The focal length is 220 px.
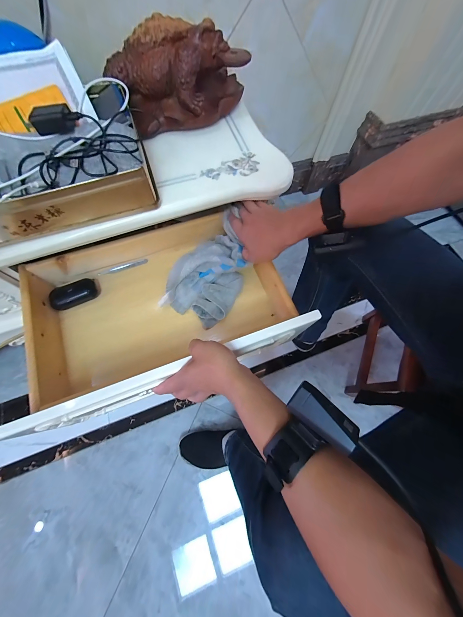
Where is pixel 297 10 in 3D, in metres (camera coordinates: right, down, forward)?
(0.158, -0.717, 0.541)

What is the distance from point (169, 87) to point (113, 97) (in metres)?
0.096

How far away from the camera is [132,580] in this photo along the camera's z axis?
0.558m

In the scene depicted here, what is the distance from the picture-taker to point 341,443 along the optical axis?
0.691ft

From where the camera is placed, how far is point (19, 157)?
32.1cm

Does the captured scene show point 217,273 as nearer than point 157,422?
Yes

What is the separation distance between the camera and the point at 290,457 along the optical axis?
216 millimetres

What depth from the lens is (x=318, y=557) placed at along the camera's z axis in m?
0.190

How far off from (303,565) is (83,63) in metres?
0.903

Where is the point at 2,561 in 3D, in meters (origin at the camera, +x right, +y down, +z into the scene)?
(-0.573, 0.634, 0.563)

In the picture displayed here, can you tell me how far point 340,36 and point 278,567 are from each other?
44.28 inches

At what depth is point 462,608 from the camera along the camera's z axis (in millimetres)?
147

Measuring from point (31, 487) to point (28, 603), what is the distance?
0.238 m

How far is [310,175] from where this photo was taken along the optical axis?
1.009 meters

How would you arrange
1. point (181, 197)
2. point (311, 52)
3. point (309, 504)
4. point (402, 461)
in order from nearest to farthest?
point (309, 504), point (402, 461), point (181, 197), point (311, 52)

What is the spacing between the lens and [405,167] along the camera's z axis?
25.7 centimetres

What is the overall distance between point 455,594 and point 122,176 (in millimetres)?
502

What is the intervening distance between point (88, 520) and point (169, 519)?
21.4 centimetres

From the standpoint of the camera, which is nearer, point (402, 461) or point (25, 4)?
point (402, 461)

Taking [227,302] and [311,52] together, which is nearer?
[227,302]

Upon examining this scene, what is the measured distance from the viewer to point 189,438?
2.137 ft

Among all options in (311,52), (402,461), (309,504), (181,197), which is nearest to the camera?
(309,504)

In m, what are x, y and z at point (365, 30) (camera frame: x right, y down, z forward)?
(0.384, -0.796, 0.645)
